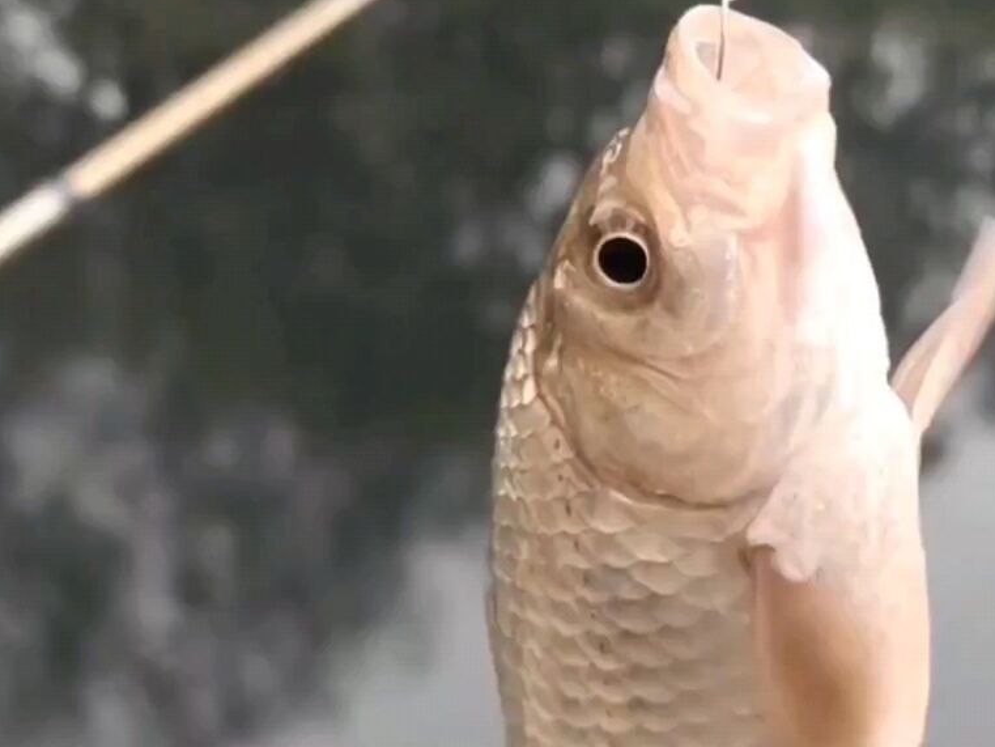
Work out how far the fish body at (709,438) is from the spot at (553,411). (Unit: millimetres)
16mm.
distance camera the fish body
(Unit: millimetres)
237mm.
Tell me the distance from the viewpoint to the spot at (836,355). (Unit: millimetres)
237mm.
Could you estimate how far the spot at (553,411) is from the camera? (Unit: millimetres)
243mm.
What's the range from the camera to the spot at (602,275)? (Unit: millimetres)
240mm.
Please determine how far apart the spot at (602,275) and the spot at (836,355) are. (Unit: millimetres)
23mm.
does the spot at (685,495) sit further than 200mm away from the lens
Yes.
